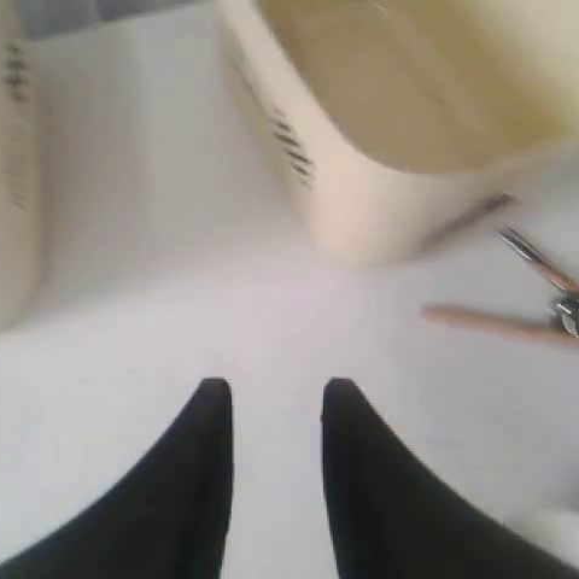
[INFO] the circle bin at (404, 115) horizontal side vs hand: Right.
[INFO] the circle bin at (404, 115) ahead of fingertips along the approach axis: 35.6cm.
